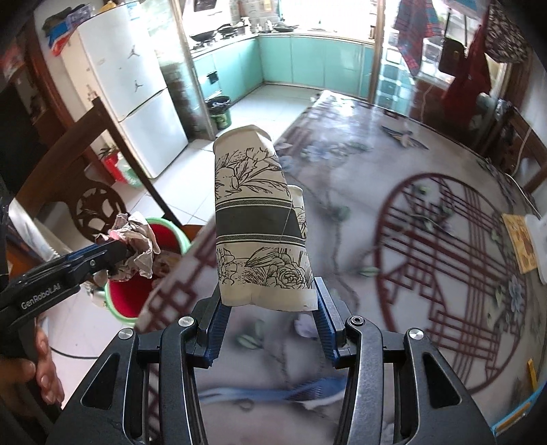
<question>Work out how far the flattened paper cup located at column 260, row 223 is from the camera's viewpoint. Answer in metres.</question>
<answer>0.090m</answer>
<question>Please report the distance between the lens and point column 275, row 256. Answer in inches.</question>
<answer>3.5in</answer>
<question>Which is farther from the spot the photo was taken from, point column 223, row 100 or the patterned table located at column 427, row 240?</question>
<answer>point column 223, row 100</answer>
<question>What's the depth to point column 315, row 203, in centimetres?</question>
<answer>32.2cm</answer>
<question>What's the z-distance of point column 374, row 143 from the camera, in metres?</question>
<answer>0.395m</answer>
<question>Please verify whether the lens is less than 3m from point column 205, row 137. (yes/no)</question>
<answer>yes</answer>
